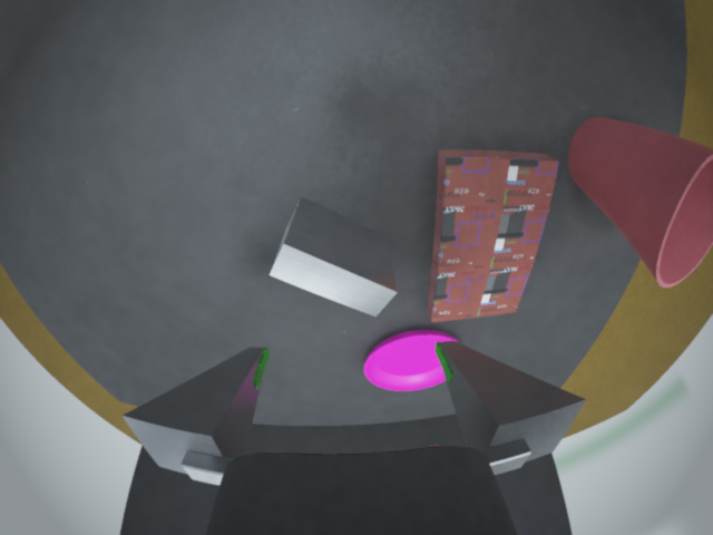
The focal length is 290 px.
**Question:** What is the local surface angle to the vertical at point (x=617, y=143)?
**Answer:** 7 degrees.

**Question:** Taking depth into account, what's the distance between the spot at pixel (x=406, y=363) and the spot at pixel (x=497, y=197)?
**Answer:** 213 millimeters.

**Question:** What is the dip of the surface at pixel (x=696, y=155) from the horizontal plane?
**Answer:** 83 degrees.

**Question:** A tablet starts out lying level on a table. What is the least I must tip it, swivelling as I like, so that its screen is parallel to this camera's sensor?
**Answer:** 38 degrees.

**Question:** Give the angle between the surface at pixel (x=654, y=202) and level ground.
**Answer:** 83 degrees.

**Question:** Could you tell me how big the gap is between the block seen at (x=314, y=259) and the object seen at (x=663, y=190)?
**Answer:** 151 millimeters.

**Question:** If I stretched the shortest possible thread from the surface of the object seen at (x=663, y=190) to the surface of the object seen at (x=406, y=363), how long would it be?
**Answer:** 178 millimeters.

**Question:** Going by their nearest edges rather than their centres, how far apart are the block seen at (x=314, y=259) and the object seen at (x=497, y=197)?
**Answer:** 36 millimeters.

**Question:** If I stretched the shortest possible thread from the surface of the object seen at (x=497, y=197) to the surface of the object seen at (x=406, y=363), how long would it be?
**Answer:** 17 millimeters.

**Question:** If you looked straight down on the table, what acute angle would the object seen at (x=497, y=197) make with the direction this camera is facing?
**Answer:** 4 degrees.

